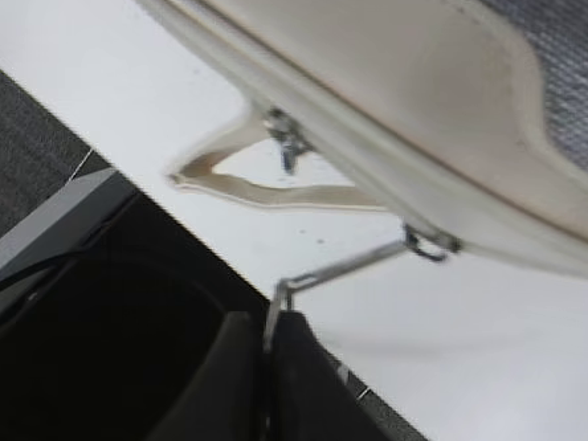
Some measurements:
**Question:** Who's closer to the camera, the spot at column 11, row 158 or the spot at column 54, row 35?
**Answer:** The spot at column 54, row 35.

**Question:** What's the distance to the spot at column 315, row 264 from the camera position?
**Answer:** About 27.6 cm.

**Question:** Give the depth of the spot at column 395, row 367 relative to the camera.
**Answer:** About 27.8 cm.

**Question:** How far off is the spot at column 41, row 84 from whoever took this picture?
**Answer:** About 28.6 cm.

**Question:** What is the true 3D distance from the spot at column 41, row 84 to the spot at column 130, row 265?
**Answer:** About 30.4 cm.

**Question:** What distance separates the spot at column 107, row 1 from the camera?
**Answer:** About 27.2 cm.

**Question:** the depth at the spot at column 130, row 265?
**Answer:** About 57.0 cm.

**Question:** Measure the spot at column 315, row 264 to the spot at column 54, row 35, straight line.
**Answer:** About 14.9 cm.

